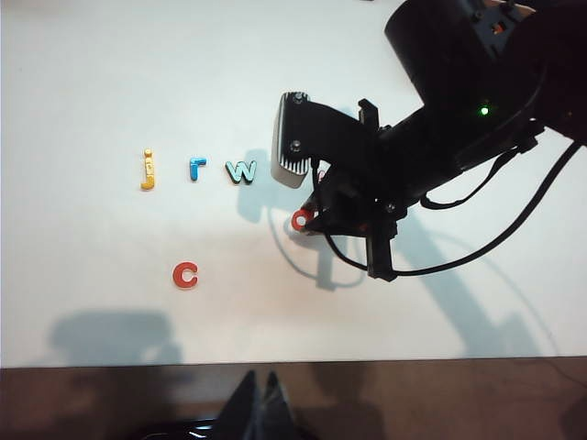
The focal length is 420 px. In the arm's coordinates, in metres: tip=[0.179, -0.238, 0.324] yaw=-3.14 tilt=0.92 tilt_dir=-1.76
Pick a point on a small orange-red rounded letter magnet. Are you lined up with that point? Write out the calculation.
Small orange-red rounded letter magnet: pixel (180, 281)
Spot straight below the gripper: (186, 387)
Error right in the image ≈ -0.029 m
Error up in the image ≈ 0.092 m
Image right, in the arm's axes = (cos(yaw), sin(yaw)) = (cos(-3.14), sin(-3.14)) = (-1.000, -0.002)
Image up, in the arm's axes = (-sin(yaw), cos(yaw)) = (0.002, -1.000)
Move = error right · image right + error up · image up = -0.029 · (-1.000, -0.002) + 0.092 · (0.002, -1.000) = (0.029, -0.092) m
Target = tip + move = (0.179, -0.238) + (0.029, -0.092) = (0.208, -0.330) m
Distance to move = √(0.029² + (-0.092)²) = 0.096 m
Lined up (within 0.02 m)? 0.096 ≥ 0.02, so no
